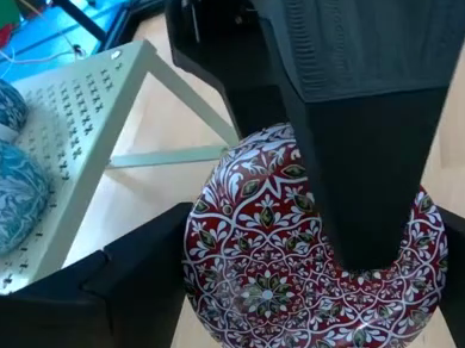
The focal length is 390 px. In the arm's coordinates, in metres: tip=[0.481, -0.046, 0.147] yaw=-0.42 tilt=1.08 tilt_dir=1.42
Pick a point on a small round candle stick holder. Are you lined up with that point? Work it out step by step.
Small round candle stick holder: pixel (279, 269)
Where the gripper would land, going straight down: (306, 221)
Error right in the image ≈ -0.001 m
Error up in the image ≈ -0.019 m
Image right, in the arm's axes = (cos(yaw), sin(yaw)) = (cos(-0.42), sin(-0.42)) = (0.913, -0.408)
Image up, in the arm's axes = (-sin(yaw), cos(yaw)) = (0.408, 0.913)
Move = error right × image right + error up × image up = -0.001 × (0.913, -0.408) + (-0.019) × (0.408, 0.913) = (-0.009, -0.017) m
New position = tip + move = (0.481, -0.046) + (-0.009, -0.017) = (0.472, -0.063) m
Length of the move = √((-0.009)² + (-0.017)²) = 0.019 m
Lined up (within 0.02 m)? 0.019 < 0.02, so yes
